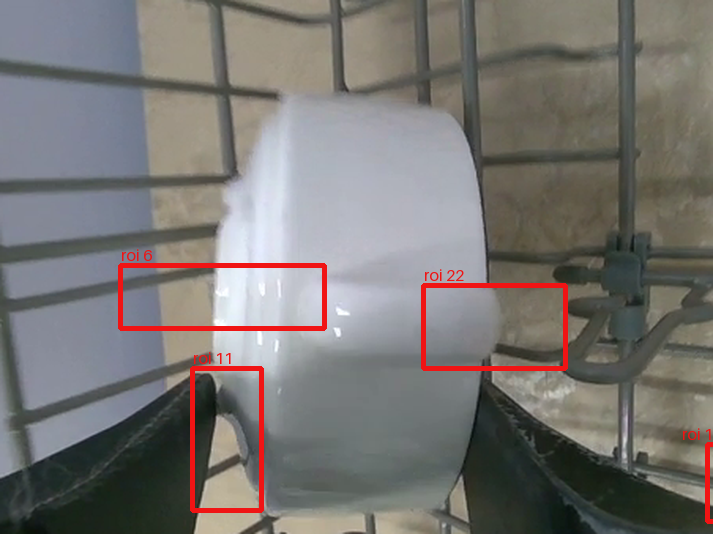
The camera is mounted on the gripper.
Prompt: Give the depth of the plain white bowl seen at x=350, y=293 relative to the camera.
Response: 0.109 metres

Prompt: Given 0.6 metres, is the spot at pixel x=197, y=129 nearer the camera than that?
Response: yes

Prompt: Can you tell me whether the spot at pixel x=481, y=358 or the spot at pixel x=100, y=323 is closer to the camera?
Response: the spot at pixel x=481, y=358

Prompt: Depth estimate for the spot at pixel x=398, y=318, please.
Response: 0.109 metres

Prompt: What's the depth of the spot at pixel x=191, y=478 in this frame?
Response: 0.125 metres

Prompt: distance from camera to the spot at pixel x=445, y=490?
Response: 0.133 metres

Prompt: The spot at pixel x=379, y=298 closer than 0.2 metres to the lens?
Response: yes

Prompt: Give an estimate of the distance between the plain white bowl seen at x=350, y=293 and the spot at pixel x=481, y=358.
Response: 0.029 metres

